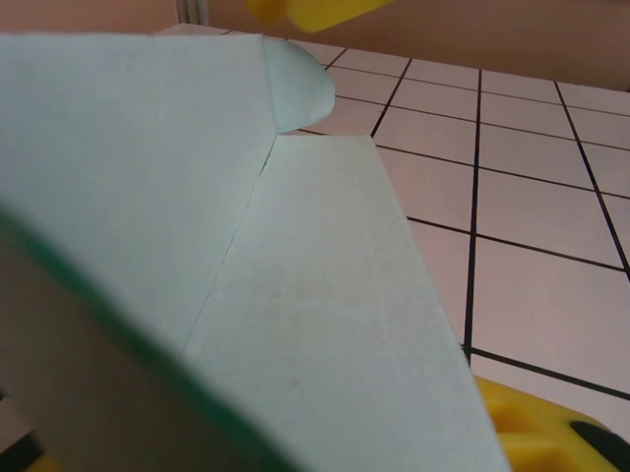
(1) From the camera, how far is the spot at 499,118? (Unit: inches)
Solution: About 16.9 inches
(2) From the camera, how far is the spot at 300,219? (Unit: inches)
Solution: About 3.5 inches
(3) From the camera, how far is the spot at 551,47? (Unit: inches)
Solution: About 21.8 inches
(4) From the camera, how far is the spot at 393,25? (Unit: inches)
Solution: About 23.6 inches
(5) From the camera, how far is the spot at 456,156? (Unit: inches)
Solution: About 14.2 inches
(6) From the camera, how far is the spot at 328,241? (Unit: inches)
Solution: About 3.2 inches
